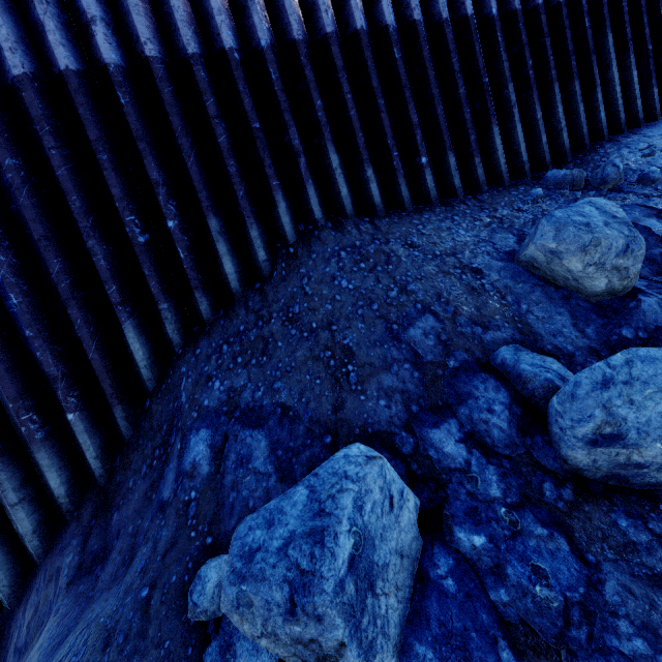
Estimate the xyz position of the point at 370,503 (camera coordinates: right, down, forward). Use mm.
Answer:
(258, 1117, 2146)

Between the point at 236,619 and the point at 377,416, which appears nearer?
the point at 236,619

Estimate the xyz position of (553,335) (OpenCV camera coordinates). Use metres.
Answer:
(2.28, 0.05, 3.39)

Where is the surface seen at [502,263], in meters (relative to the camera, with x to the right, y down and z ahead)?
(2.17, -0.86, 4.20)

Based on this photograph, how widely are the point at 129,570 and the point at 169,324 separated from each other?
276 centimetres

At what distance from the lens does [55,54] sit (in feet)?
13.0

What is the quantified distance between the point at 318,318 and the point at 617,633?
3430 millimetres

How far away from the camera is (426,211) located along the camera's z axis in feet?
17.4

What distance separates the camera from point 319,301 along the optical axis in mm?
4277

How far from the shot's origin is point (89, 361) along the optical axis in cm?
432

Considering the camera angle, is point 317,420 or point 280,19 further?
point 280,19

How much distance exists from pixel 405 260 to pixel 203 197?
9.48ft

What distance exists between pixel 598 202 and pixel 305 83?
4119 millimetres

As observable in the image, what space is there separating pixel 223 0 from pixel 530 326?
228 inches

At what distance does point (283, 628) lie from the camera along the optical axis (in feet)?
5.85

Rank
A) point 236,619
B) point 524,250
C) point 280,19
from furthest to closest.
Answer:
point 280,19 → point 524,250 → point 236,619

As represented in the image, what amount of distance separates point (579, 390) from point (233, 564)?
2.66 m

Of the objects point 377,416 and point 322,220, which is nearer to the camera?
point 377,416

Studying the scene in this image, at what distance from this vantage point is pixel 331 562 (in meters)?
1.82

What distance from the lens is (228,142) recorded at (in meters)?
4.58

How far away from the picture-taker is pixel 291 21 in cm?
466

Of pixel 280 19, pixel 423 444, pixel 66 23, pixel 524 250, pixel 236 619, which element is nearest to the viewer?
pixel 236 619

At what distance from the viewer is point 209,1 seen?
14.4ft
